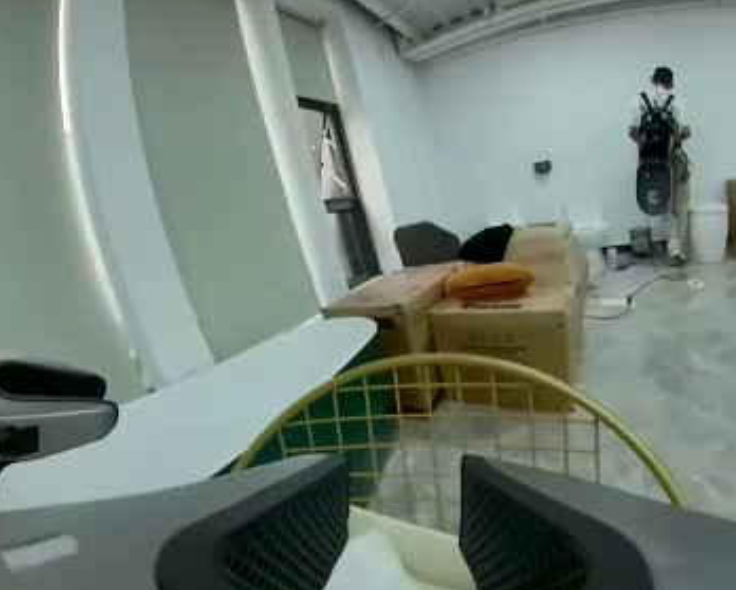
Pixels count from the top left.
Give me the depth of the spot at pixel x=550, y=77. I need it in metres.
2.597 metres

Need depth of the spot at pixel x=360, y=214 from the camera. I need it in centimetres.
255.5 centimetres

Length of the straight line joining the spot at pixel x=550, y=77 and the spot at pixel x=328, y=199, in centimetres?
264.5 centimetres

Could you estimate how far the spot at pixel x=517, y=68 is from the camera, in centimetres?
274.5 centimetres

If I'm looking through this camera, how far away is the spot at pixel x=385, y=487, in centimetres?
102.4 centimetres

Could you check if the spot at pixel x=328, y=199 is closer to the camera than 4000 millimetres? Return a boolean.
True

